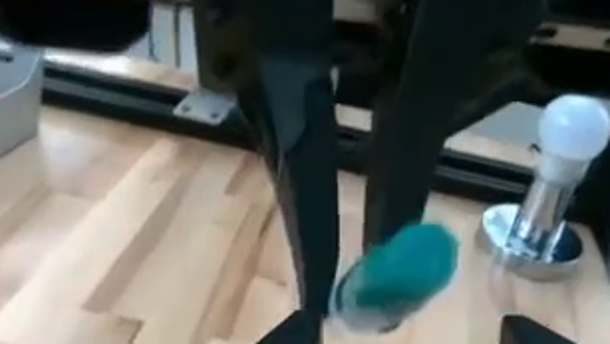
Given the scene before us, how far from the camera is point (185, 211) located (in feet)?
1.813

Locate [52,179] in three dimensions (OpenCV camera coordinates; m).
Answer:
(-0.212, 0.008, 0.566)

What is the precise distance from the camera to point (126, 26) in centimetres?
18.8

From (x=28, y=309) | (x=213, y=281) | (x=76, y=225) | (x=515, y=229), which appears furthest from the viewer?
(x=515, y=229)

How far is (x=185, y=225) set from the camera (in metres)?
0.534

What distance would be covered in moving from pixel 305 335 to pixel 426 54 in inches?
3.03

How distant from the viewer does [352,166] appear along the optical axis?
657 mm

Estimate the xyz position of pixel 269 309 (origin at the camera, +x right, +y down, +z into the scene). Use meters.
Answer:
(-0.025, 0.098, 0.456)

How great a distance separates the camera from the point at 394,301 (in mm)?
129

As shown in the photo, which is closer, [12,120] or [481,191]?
[12,120]

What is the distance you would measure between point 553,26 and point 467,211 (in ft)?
1.552

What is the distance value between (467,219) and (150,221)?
0.291m

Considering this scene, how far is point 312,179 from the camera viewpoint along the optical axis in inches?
5.50

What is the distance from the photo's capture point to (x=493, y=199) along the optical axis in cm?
64.0

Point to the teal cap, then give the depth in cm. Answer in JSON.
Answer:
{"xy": [398, 269], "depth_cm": 12.7}

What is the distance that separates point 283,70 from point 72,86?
24.09 inches

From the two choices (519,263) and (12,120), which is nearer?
(519,263)

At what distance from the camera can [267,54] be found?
0.476 ft
